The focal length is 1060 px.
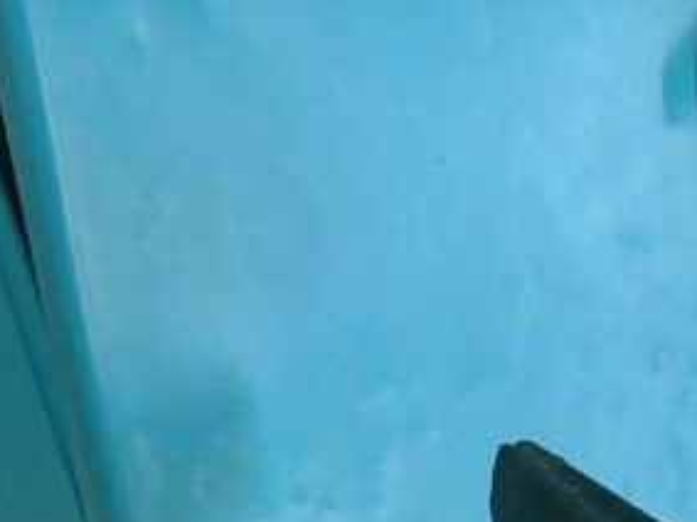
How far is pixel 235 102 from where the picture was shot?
0.556 feet

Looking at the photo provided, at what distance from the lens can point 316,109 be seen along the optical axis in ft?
0.583

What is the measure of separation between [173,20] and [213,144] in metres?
0.020

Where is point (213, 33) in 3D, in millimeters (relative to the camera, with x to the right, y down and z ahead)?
(-22, -35, 167)

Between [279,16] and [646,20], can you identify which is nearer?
[279,16]

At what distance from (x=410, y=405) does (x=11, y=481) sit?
74 millimetres

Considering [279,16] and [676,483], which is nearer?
[279,16]

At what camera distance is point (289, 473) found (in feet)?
0.582

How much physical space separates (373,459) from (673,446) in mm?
76

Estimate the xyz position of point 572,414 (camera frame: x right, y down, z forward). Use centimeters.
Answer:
(4.4, 3.1, 21.2)

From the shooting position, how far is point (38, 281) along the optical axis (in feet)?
0.518

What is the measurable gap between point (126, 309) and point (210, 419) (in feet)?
0.077

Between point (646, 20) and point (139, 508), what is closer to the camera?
point (139, 508)

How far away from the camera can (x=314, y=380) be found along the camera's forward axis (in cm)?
17.9

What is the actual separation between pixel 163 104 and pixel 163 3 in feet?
0.050

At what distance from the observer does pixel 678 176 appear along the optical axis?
8.83 inches

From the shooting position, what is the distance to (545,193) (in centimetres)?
20.6

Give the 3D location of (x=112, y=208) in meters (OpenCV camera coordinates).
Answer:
(-0.036, -0.008, 0.158)

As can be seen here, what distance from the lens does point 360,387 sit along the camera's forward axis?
0.185 metres

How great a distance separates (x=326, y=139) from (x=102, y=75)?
0.133ft

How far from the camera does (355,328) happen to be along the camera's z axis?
0.184 m
